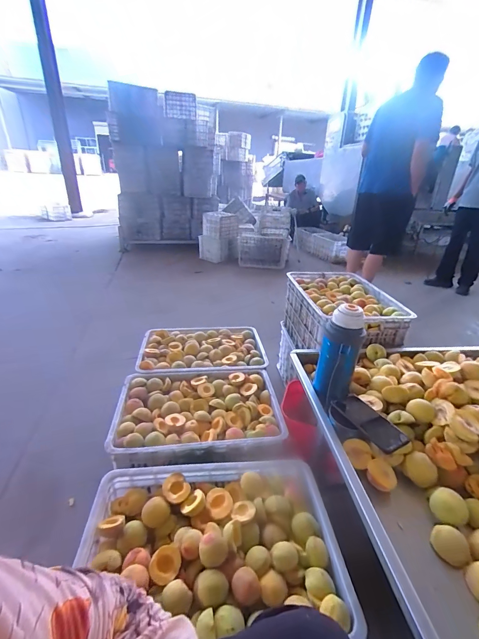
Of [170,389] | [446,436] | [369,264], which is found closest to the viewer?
[446,436]

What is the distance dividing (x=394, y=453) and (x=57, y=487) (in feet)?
3.865

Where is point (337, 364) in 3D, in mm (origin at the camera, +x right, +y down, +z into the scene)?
(242, 111, 740)

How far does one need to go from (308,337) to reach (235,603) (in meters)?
0.845

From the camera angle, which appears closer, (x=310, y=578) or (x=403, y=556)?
(x=403, y=556)

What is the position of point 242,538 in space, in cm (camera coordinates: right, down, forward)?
(0.6, 49.4, 67.5)

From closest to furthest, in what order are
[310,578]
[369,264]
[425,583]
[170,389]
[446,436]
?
1. [425,583]
2. [310,578]
3. [446,436]
4. [170,389]
5. [369,264]

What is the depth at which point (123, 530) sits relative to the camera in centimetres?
66.3

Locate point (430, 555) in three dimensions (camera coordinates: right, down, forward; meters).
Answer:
(0.329, 0.407, 0.514)

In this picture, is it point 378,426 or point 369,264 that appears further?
point 369,264

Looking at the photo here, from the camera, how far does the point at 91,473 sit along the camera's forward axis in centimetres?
119.0

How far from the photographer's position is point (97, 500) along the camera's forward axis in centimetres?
68.5

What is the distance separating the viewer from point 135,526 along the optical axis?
680 millimetres

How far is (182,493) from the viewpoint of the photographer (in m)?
0.725

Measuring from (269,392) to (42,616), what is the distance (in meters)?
0.912

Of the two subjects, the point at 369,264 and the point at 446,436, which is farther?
the point at 369,264

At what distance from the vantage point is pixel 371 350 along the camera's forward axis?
1002 millimetres

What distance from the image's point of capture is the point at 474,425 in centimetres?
64.0

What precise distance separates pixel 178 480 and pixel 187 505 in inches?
2.41

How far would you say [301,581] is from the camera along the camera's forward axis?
591 mm

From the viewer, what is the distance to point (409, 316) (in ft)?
3.522

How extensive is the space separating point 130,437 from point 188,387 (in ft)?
0.920

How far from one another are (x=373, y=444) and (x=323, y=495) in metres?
0.365
